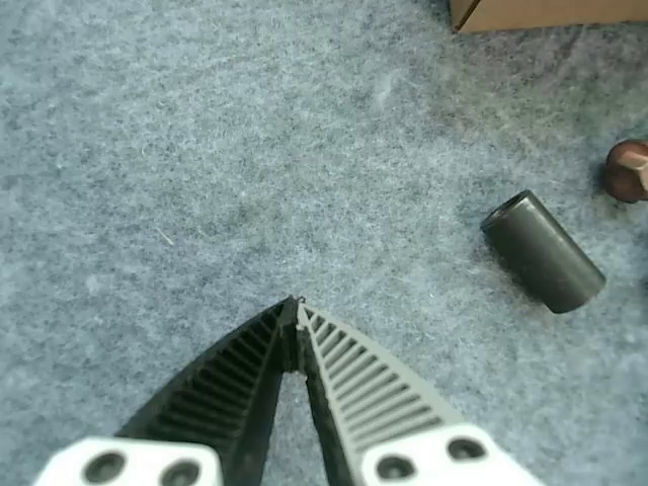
Operator: How far off is pixel (588, 191) from whoever took this picture? Report lengths in m. Leave out the unit.
Robot: 0.146
Operator: Give me the depth of pixel (211, 71). Report lengths in m. Leave out the unit.
Robot: 0.144
Operator: How far is pixel (370, 397) to pixel (151, 124)? Report lengths in m. Leave out the unit.
Robot: 0.106
